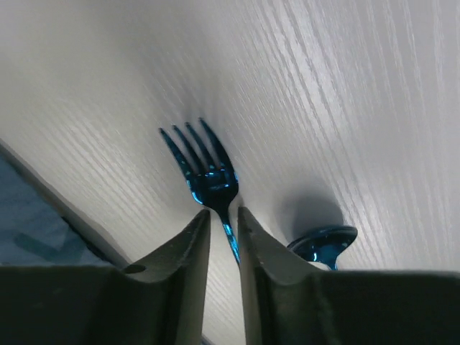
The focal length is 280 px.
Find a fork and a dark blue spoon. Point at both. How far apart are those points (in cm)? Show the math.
Fork: pixel (213, 182), depth ≈ 13.7 cm
Dark blue spoon: pixel (323, 244), depth ≈ 14.3 cm
Difference across the image ≈ 6.4 cm
Depth difference = 14.3 - 13.7 = 0.6 cm
Distance = √(difference across the image² + depth difference²) = √(6.4² + 0.6²) = 6.4 cm
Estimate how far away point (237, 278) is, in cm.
17.8
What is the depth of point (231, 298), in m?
0.188
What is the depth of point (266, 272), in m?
0.069
